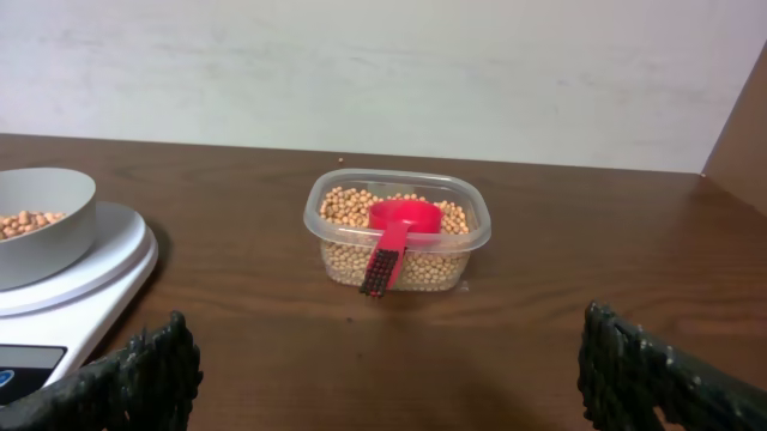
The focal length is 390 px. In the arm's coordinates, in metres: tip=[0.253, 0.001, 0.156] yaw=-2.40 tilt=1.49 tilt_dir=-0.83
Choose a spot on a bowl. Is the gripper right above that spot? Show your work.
Bowl: pixel (38, 189)
Where the gripper would land: below the picture
Error right in the picture ≈ -0.287 m
Error up in the picture ≈ 0.227 m
Picture right, in the arm's axes = (cos(yaw), sin(yaw)) = (cos(-2.40), sin(-2.40)) = (-0.737, -0.675)
Picture up, in the arm's axes = (-sin(yaw), cos(yaw)) = (0.675, -0.737)
Move = error right · picture right + error up · picture up = -0.287 · (-0.737, -0.675) + 0.227 · (0.675, -0.737) = (0.365, 0.026) m
New position = tip + move = (0.253, 0.001) + (0.365, 0.026) = (0.618, 0.027) m
Distance to move = √(0.365² + 0.026²) = 0.366 m
Lined up (within 0.02 m)? 0.366 ≥ 0.02, so no
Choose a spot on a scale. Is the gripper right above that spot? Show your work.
Scale: pixel (60, 311)
Where the gripper would land: below the picture
Error right in the picture ≈ -0.226 m
Error up in the picture ≈ 0.141 m
Picture right, in the arm's axes = (cos(yaw), sin(yaw)) = (cos(-2.40), sin(-2.40)) = (-0.737, -0.675)
Picture up, in the arm's axes = (-sin(yaw), cos(yaw)) = (0.675, -0.737)
Move = error right · picture right + error up · picture up = -0.226 · (-0.737, -0.675) + 0.141 · (0.675, -0.737) = (0.262, 0.049) m
New position = tip + move = (0.253, 0.001) + (0.262, 0.049) = (0.515, 0.050) m
Distance to move = √(0.262² + 0.049²) = 0.267 m
Lined up (within 0.02 m)? 0.267 ≥ 0.02, so no
